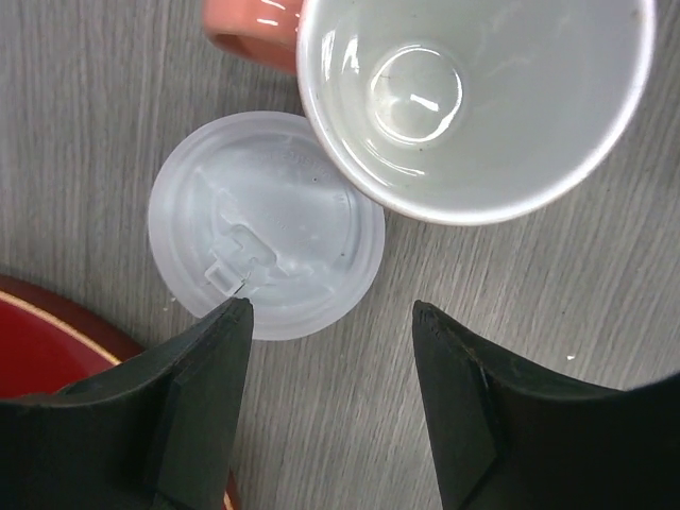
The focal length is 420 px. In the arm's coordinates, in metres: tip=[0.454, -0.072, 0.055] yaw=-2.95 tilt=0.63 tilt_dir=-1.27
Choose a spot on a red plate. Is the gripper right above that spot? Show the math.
Red plate: at (55, 344)
Where the gripper would land: (338, 278)
Error right in the image ≈ -0.132 m
Error up in the image ≈ -0.034 m
Image right, in the arm's axes = (cos(yaw), sin(yaw)) = (cos(-2.95), sin(-2.95)) = (-0.982, -0.190)
Image up, in the arm's axes = (-sin(yaw), cos(yaw)) = (0.190, -0.982)
Move = error right · image right + error up · image up = -0.132 · (-0.982, -0.190) + (-0.034) · (0.190, -0.982) = (0.123, 0.058) m
New position = tip + move = (0.454, -0.072) + (0.123, 0.058) = (0.577, -0.014) m
Distance to move = √(0.123² + 0.058²) = 0.136 m
Lined up (within 0.02 m)? 0.136 ≥ 0.02, so no
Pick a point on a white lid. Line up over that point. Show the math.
White lid: at (256, 218)
Where the gripper would land: (338, 278)
Error right in the image ≈ -0.034 m
Error up in the image ≈ 0.027 m
Image right, in the arm's axes = (cos(yaw), sin(yaw)) = (cos(-2.95), sin(-2.95)) = (-0.982, -0.190)
Image up, in the arm's axes = (-sin(yaw), cos(yaw)) = (0.190, -0.982)
Move = error right · image right + error up · image up = -0.034 · (-0.982, -0.190) + 0.027 · (0.190, -0.982) = (0.039, -0.020) m
New position = tip + move = (0.454, -0.072) + (0.039, -0.020) = (0.493, -0.092) m
Distance to move = √(0.039² + (-0.020)²) = 0.044 m
Already lined up (within 0.02 m)? 0.044 ≥ 0.02, so no
